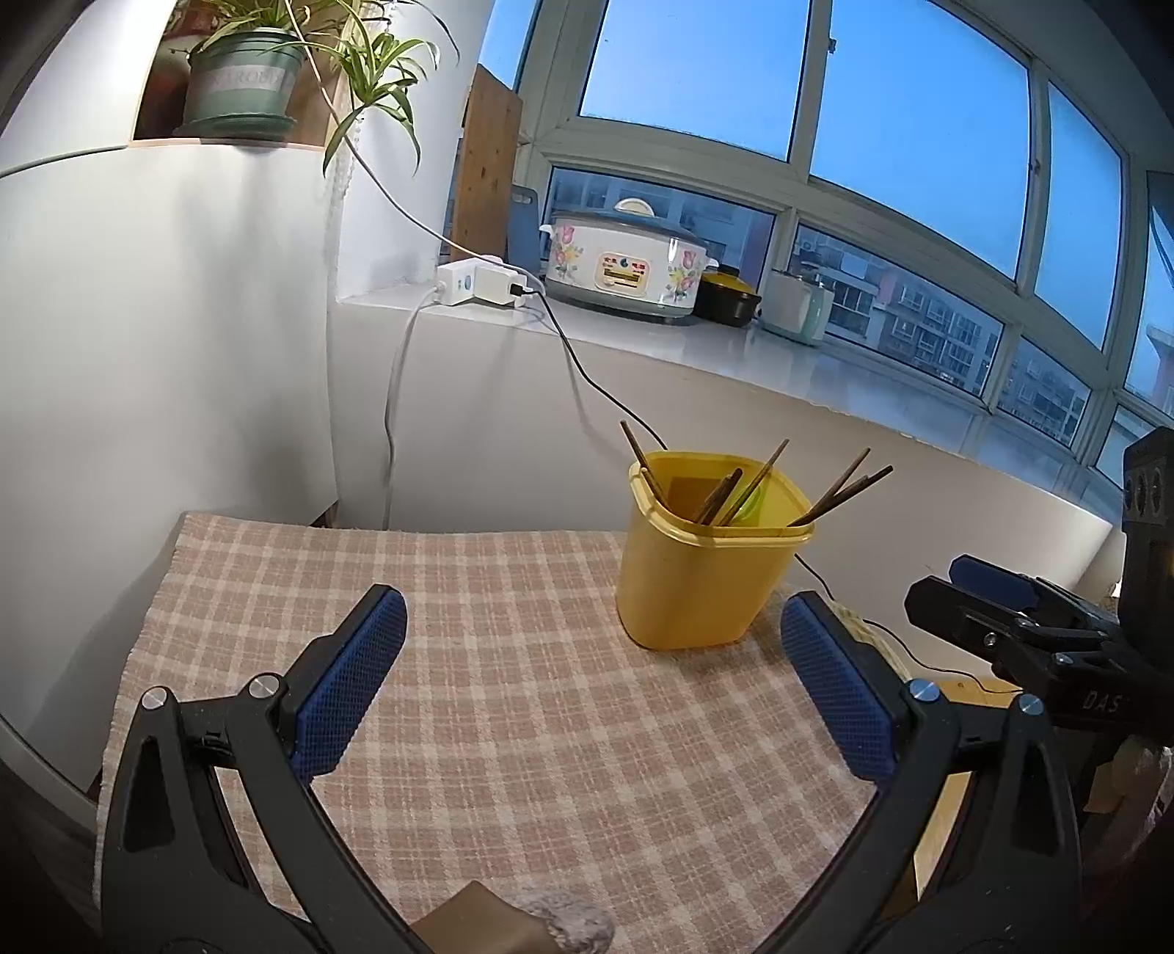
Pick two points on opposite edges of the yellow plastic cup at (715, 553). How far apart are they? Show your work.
Real size: about 17.3 cm
Edges: (705, 648), (726, 454)
Apparent size = sqrt((726 - 705)^2 + (648 - 454)^2) = 195 px
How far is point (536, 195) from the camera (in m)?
1.049
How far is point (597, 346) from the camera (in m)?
0.482
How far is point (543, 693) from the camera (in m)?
0.308
